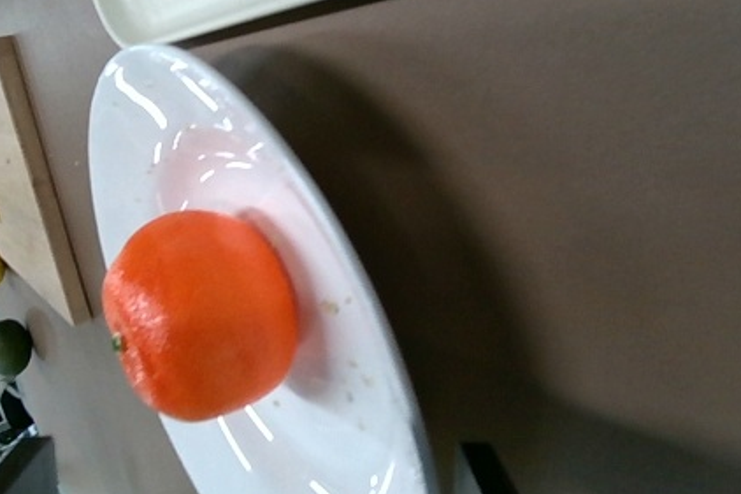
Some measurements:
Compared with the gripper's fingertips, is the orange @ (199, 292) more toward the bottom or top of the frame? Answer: The orange @ (199, 292) is nearer the top of the frame than the gripper's fingertips.
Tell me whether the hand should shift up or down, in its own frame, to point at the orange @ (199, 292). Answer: It's up in the gripper's frame.
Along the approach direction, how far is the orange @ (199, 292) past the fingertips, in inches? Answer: Something like 2.2 inches.
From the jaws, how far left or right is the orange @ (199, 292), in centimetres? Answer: Approximately 2.3 centimetres to the left.
